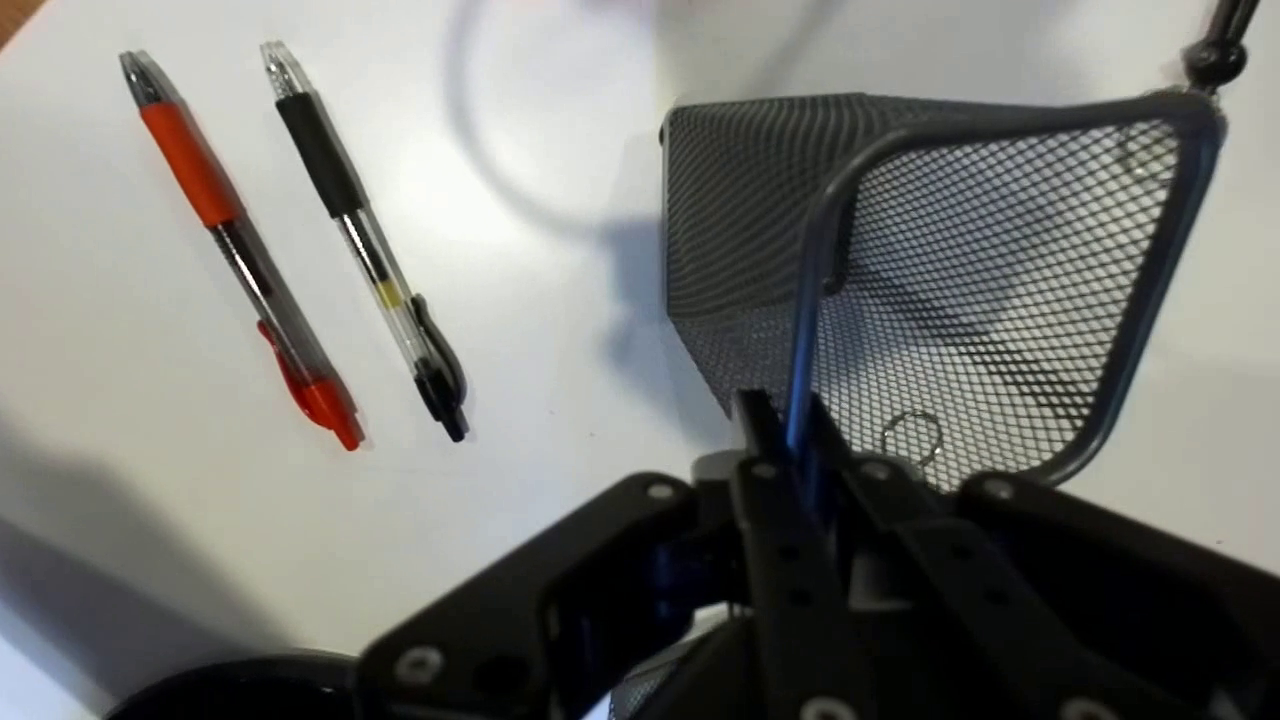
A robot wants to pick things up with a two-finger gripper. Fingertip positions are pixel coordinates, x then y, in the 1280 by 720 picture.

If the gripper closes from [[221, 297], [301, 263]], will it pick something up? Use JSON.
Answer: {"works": true}

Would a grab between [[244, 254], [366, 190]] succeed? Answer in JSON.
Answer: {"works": false, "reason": "finger_hits_object"}

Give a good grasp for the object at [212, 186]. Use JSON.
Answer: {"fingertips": [[212, 282], [295, 252]]}

